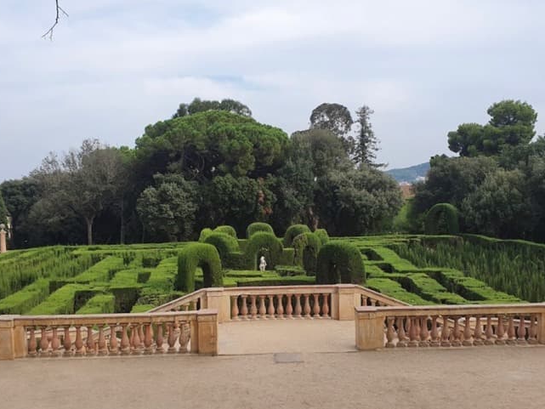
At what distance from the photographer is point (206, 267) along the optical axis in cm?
1807

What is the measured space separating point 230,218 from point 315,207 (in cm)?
804

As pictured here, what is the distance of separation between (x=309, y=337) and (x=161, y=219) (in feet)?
104

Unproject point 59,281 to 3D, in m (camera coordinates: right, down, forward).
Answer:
(-7.91, 2.83, 20.92)

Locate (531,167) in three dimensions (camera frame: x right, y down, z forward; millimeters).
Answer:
(18211, -2629, 40320)

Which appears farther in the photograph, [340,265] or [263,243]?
[263,243]

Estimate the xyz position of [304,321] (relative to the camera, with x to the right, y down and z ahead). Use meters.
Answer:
(0.77, 2.81, 13.63)

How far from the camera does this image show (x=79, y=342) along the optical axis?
972cm

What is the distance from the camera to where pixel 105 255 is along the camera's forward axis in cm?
3313

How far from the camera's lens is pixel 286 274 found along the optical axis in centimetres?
2291

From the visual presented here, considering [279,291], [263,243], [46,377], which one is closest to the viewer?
[46,377]

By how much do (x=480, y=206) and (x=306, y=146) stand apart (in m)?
14.9

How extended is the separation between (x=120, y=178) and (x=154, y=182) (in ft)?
11.8

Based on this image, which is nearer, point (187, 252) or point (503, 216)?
point (187, 252)

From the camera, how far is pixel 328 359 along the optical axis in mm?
9629

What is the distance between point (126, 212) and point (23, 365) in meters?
41.1

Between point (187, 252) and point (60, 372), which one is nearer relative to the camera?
point (60, 372)

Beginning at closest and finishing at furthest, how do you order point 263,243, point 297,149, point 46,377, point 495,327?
point 46,377, point 495,327, point 263,243, point 297,149

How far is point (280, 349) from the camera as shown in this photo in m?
10.6

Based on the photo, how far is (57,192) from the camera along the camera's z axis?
4742 centimetres

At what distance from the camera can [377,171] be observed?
160 feet

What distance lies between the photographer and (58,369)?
9054mm

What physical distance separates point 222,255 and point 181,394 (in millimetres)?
15604
